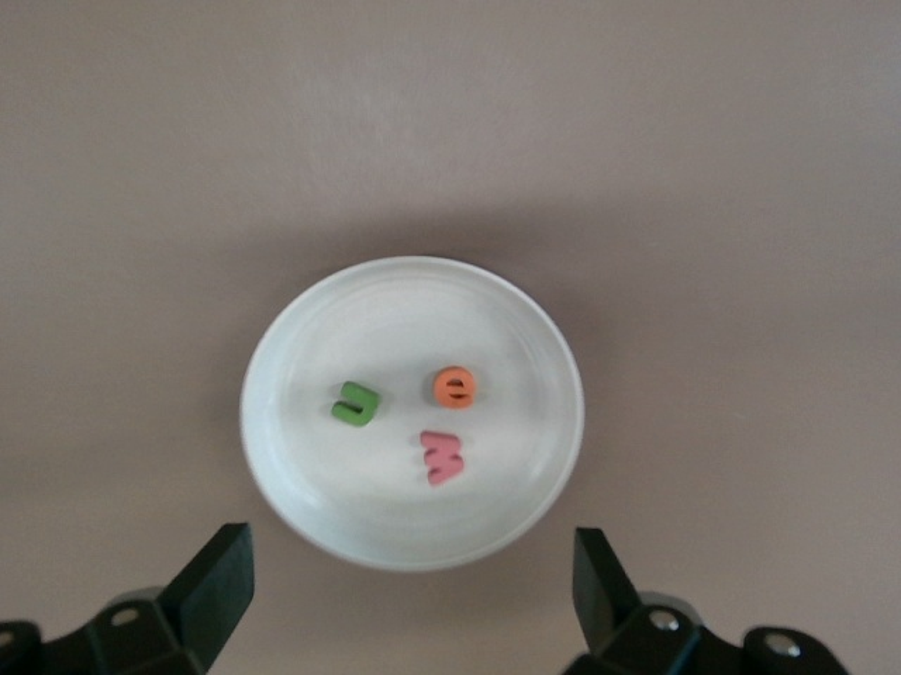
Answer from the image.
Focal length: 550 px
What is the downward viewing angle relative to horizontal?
74°.

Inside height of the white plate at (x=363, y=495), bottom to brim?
2 cm.

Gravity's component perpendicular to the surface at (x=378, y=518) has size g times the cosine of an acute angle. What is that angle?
19°.

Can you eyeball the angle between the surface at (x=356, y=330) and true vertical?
86°.

